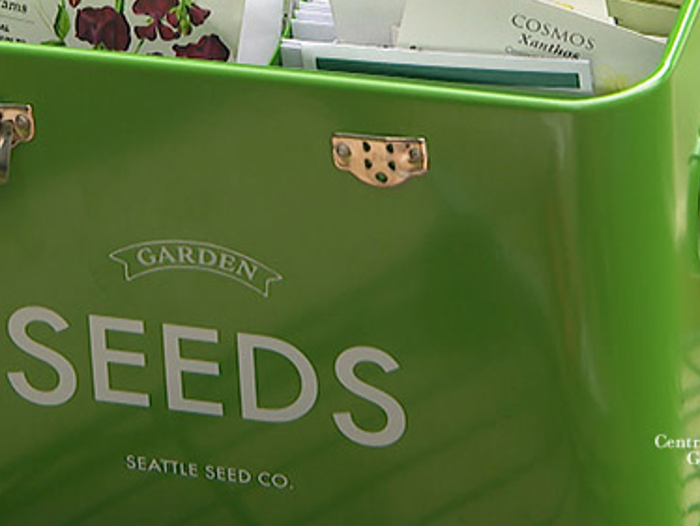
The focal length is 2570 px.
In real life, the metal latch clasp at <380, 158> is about 0.9 inches long.
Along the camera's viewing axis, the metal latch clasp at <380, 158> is 25.0 inches out.
